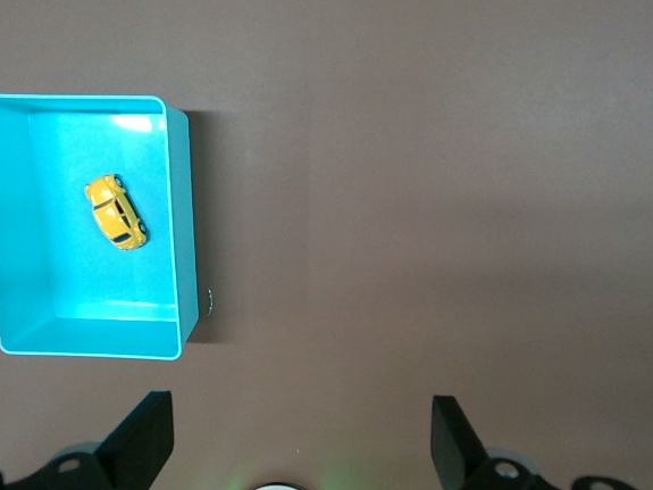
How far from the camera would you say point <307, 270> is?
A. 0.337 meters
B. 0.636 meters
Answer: B
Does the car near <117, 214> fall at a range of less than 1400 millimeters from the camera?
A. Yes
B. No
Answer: A
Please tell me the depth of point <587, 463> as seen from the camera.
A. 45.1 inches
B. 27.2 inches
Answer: B
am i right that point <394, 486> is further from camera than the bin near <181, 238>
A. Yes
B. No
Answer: A
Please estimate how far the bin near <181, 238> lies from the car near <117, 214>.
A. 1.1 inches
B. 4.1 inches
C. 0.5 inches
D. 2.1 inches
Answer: B
